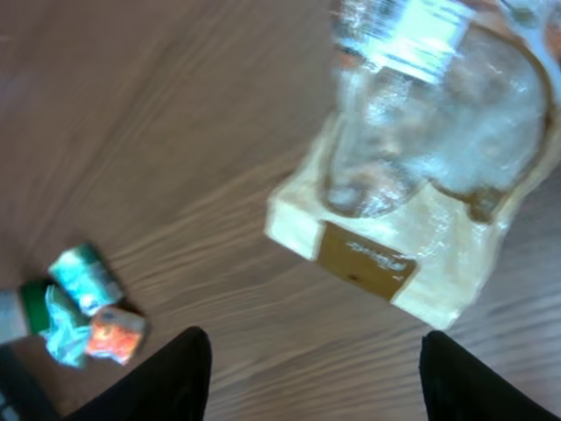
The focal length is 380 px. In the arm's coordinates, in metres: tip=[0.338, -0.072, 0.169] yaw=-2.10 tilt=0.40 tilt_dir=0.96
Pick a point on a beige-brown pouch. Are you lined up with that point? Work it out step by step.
Beige-brown pouch: at (395, 205)
Going straight down, the gripper lands at: (421, 174)
Error right in the image ≈ -0.014 m
Error up in the image ≈ -0.022 m
Image right, in the arm's axes = (cos(yaw), sin(yaw)) = (cos(-2.10), sin(-2.10)) = (-0.505, -0.863)
Image up, in the arm's axes = (-sin(yaw), cos(yaw)) = (0.863, -0.505)
Move = error right · image right + error up · image up = -0.014 · (-0.505, -0.863) + (-0.022) · (0.863, -0.505) = (-0.012, 0.023) m
Goal = tip + move = (0.338, -0.072) + (-0.012, 0.023) = (0.326, -0.049) m
Distance to move = √((-0.012)² + 0.023²) = 0.026 m
Lined up (within 0.02 m)? 0.026 ≥ 0.02, so no
